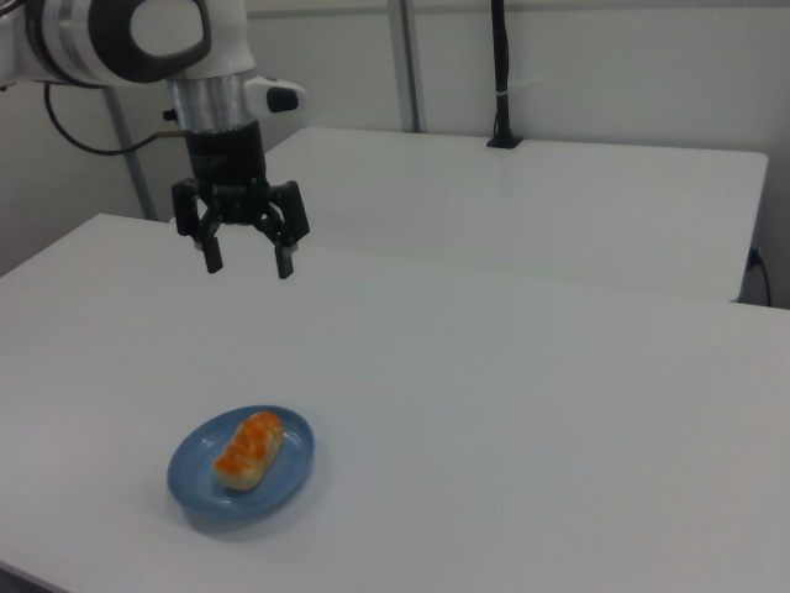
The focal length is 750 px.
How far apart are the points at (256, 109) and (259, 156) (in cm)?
5.2
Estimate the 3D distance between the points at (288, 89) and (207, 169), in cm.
11.4
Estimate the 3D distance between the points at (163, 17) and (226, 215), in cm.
22.5
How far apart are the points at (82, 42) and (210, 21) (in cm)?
11.8
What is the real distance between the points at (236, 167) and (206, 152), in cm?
3.2
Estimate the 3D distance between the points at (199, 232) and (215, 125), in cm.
14.4
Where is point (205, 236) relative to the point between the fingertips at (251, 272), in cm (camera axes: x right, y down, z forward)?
-4.8, -3.9, -1.4
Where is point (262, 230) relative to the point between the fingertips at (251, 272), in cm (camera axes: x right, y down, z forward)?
2.1, -4.2, -5.1
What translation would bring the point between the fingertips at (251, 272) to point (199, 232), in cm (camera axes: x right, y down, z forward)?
-5.5, -4.3, -1.3
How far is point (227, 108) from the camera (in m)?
0.721
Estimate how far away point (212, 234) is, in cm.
84.0
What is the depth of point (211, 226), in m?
0.813
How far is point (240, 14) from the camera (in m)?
0.711
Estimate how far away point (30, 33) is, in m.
0.663
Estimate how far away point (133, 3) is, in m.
0.612
